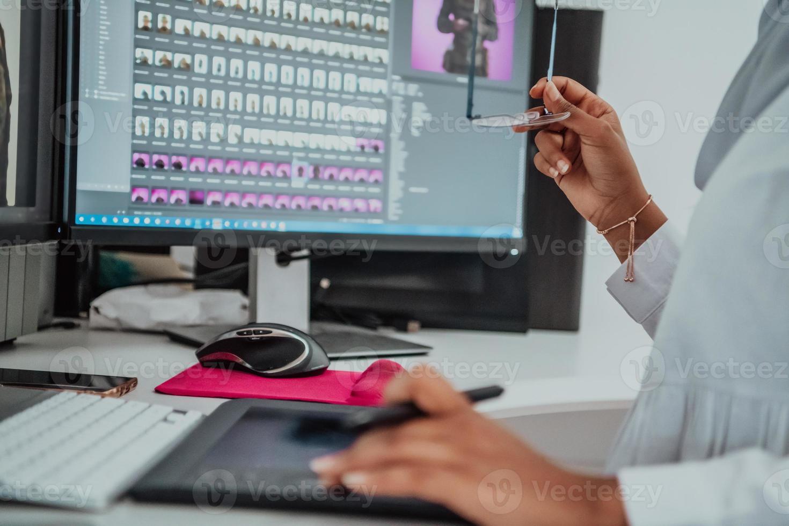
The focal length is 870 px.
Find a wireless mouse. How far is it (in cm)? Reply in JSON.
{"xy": [266, 350], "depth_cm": 80.4}
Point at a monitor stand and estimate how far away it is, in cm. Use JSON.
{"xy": [294, 312], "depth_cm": 99.8}
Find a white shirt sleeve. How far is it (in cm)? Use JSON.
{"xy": [649, 277], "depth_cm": 82.3}
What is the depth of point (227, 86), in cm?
90.1
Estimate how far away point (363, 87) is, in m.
0.958
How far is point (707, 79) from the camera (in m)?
1.172
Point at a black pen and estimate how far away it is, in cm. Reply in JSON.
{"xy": [406, 411], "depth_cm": 56.1}
